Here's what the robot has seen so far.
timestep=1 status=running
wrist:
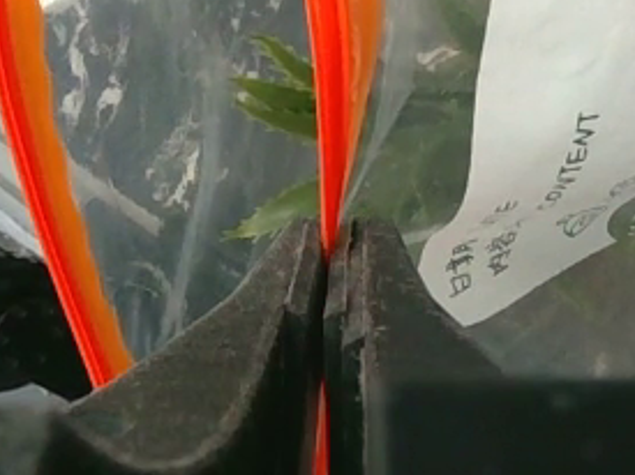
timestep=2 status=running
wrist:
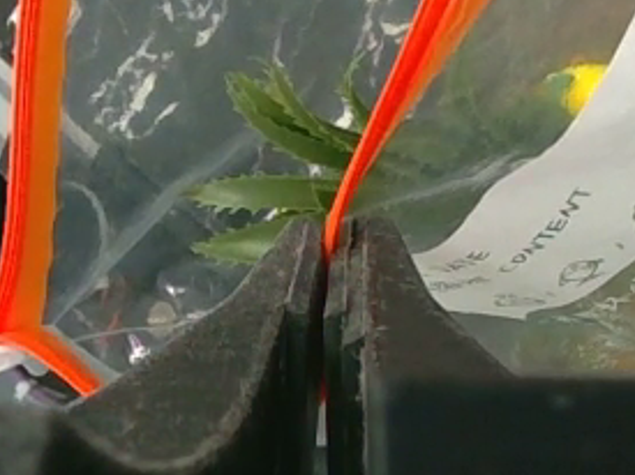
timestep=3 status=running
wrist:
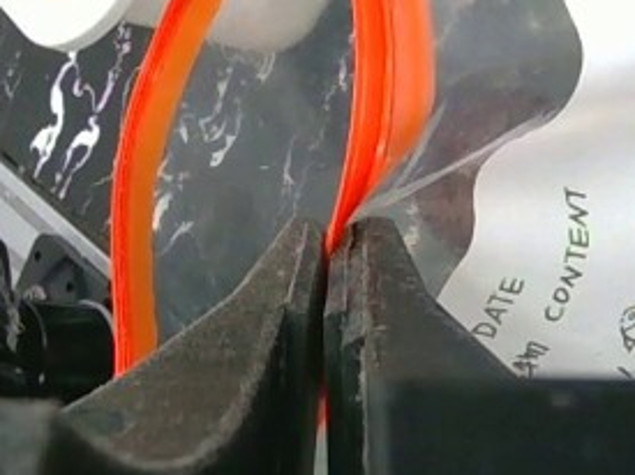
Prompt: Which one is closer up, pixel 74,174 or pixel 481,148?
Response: pixel 481,148

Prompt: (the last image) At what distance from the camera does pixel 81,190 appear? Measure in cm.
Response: 62.6 centimeters

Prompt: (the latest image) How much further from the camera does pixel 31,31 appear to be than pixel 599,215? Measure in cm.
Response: 25.5 centimeters

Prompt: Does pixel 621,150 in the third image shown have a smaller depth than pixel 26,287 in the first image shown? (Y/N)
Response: Y

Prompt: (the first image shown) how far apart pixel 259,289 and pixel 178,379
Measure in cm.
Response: 2.8 centimeters

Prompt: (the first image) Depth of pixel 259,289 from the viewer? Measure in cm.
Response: 11.6 centimeters

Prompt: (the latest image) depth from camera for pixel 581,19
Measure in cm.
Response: 15.0 centimeters

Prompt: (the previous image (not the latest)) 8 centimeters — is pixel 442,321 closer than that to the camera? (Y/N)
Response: N

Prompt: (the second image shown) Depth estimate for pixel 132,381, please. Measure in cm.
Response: 9.1 centimeters

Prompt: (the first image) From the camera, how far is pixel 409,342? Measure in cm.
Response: 9.6 centimeters

